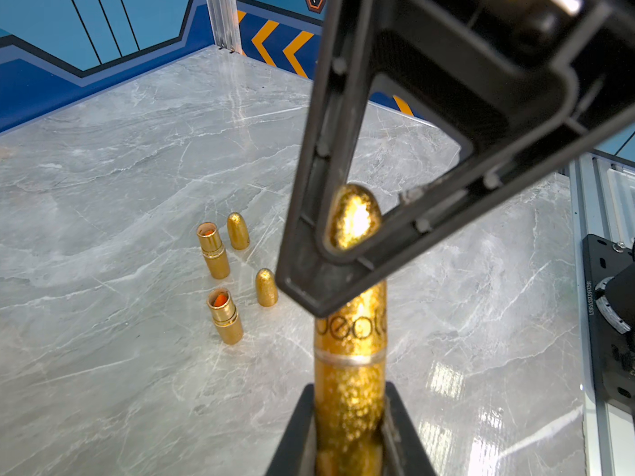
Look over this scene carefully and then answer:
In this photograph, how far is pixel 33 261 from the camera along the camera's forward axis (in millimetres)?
315

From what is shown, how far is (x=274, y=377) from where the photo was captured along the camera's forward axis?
0.829 ft

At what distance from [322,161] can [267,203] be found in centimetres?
31.1

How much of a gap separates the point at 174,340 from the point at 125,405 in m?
0.049

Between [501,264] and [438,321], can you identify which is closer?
[438,321]

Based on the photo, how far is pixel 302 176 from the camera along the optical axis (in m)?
0.066

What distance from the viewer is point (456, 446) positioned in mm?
223

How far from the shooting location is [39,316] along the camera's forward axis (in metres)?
0.283

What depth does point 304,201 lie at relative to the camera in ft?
0.225

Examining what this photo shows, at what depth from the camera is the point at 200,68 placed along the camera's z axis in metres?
0.575

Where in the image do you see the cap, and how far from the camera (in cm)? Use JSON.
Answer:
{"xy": [356, 217], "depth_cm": 7.4}

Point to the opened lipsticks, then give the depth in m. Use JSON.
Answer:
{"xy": [213, 250], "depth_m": 0.279}

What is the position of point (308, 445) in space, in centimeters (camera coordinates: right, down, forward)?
(-0.1, 4.3, 6.9)

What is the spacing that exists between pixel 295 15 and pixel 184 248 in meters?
0.504

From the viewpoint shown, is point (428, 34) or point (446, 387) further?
point (446, 387)

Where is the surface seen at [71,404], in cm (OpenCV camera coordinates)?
(-17.4, 11.1, 24.2)

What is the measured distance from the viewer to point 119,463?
0.725 ft

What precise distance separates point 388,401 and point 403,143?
0.440 metres

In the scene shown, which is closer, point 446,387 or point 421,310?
point 446,387
